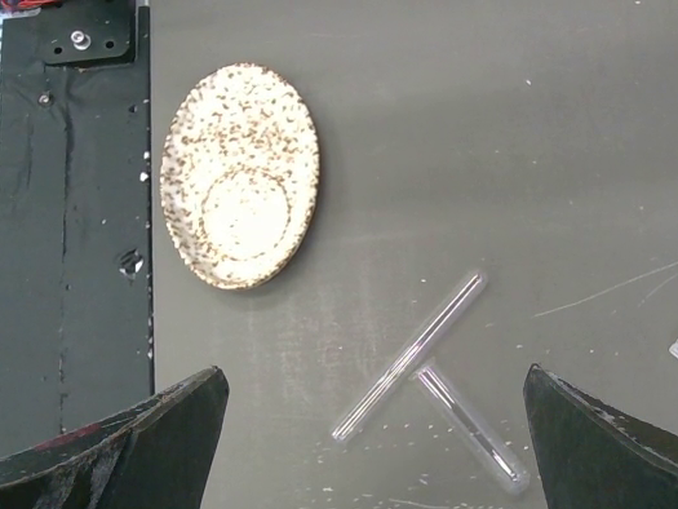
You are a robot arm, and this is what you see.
Q: To drag a cursor across this photo from the test tube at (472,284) to the round speckled disc, which way would you move the mouse, right or left?
A) left
B) right
A: A
Q: Splitting the image with a vertical line between the test tube and the round speckled disc, is the test tube in the right or left part?
A) right
B) left
A: A
